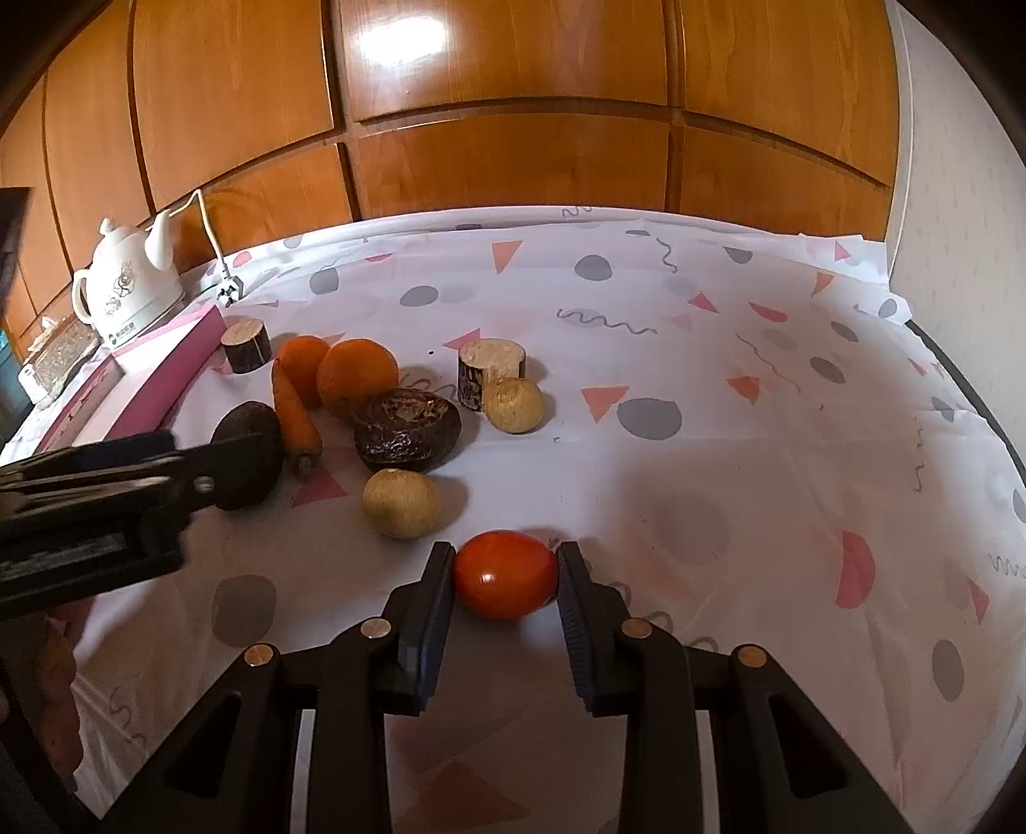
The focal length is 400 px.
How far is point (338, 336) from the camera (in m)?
0.26
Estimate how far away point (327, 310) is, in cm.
28.5
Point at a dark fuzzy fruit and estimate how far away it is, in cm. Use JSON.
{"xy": [404, 426], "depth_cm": 15.1}
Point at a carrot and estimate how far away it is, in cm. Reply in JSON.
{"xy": [304, 447], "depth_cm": 15.7}
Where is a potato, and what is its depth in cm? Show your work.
Location: (401, 502)
Edge pixels: (395, 538), (406, 470)
Apparent span = sqrt((406 - 395)^2 + (538 - 470)^2) = 69 px
True span: about 2.3 cm
Distance from the camera = focal length * true span / apparent span = 400 * 2.3 / 69 = 13.3 cm
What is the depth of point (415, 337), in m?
0.24
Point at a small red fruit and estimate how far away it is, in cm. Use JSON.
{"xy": [507, 575], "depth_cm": 10.4}
